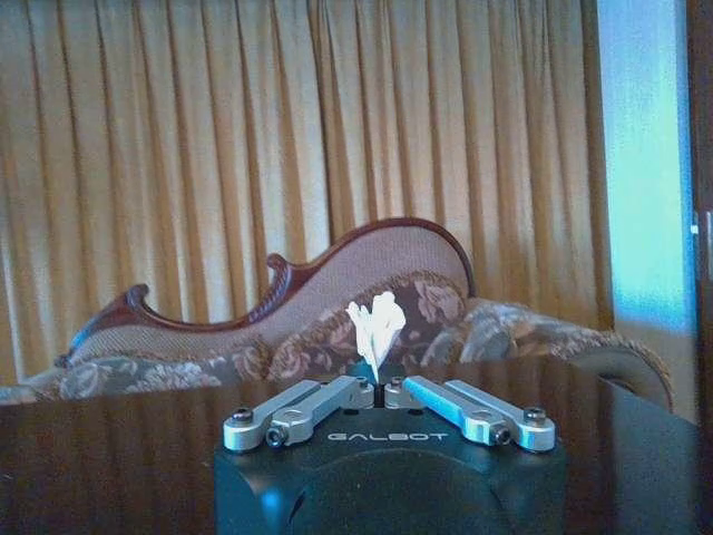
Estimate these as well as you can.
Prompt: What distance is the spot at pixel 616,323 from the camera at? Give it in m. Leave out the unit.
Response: 2.0

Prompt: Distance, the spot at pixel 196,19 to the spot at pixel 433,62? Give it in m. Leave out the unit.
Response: 1.3

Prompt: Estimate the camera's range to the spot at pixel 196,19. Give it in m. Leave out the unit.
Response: 2.2

